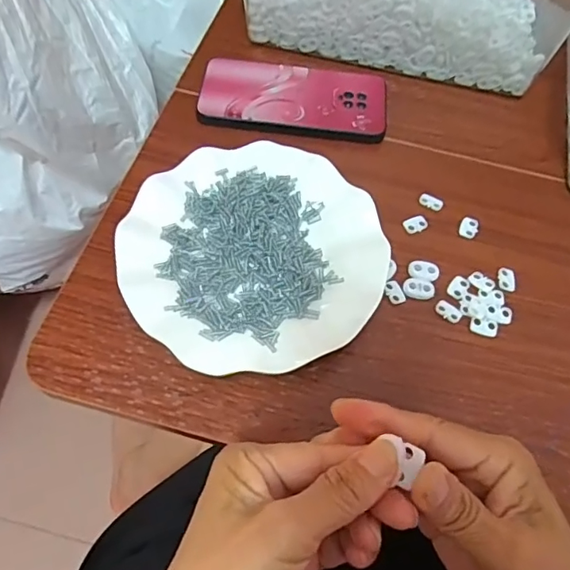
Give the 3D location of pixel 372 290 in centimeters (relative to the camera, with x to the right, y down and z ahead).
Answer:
(6.0, 0.4, 35.6)

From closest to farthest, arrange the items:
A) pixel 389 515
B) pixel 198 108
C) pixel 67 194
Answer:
pixel 389 515, pixel 198 108, pixel 67 194

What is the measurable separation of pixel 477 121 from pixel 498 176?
66 mm

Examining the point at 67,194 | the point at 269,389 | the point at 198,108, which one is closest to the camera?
the point at 269,389

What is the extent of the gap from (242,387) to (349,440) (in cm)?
11.3

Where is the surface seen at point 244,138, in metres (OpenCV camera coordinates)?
(-0.035, -0.125, 0.442)

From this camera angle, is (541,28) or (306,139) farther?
(541,28)

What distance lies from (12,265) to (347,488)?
692mm

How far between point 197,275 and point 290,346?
0.085 m

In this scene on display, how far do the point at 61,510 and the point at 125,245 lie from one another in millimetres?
603

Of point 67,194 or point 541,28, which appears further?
point 67,194

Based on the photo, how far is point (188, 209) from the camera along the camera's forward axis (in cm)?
39.0

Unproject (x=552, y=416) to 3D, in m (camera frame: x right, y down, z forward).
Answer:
(0.175, 0.086, 0.337)

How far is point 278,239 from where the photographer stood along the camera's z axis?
0.383m

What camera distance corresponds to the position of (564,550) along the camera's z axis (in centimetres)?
22.5

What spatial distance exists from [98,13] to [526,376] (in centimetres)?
68.7

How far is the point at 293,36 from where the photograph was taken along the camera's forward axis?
0.490m

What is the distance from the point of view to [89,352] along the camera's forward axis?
1.132 feet

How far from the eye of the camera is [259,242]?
378 mm

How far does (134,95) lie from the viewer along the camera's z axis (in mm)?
731

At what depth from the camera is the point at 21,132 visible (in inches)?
24.07

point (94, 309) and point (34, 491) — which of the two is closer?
point (94, 309)

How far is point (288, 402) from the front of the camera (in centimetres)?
33.6
